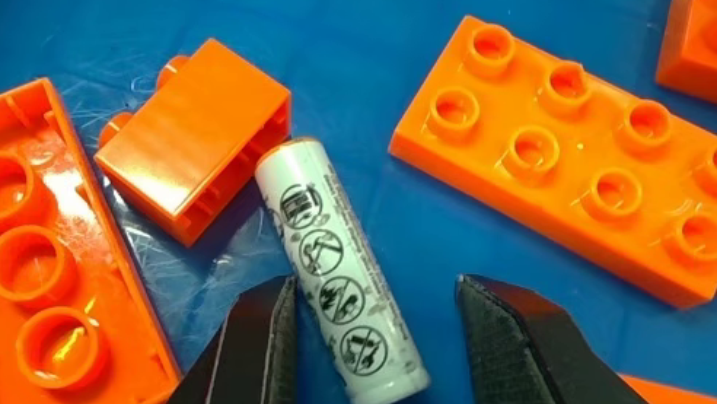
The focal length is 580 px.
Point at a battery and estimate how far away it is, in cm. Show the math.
Location: (343, 274)
Opposite edges: (283, 143), (395, 401)
Span in pixels = √((395 − 283)² + (401 − 143)²) = 281 px
Physical span ≈ 4.7 cm
Distance = focal length × physical span / span in pixels = 580 × 4.7 / 281 = 9.7 cm
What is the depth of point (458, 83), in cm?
10.9
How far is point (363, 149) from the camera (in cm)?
11.3
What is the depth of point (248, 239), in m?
0.107
